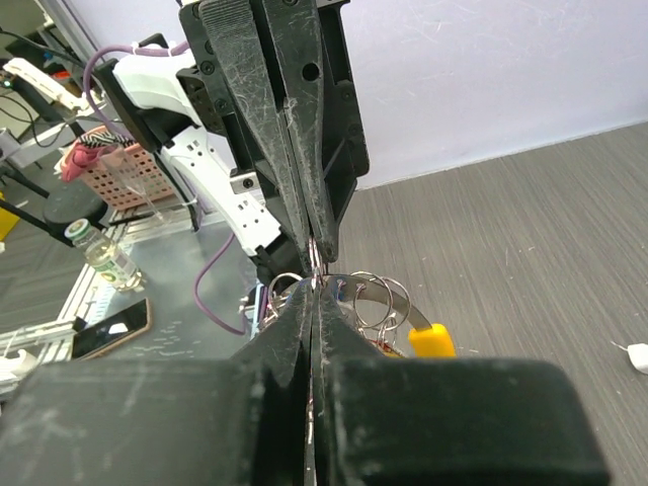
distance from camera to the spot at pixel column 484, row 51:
70.2cm
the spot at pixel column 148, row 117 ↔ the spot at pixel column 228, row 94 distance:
36.4cm
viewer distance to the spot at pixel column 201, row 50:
18.3cm
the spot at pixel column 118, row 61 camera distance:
45.6cm
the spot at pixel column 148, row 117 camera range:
50.1cm
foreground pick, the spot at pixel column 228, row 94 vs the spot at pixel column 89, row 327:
the spot at pixel column 228, row 94
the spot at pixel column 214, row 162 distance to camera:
54.5cm
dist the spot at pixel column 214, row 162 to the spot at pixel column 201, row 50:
37.4cm
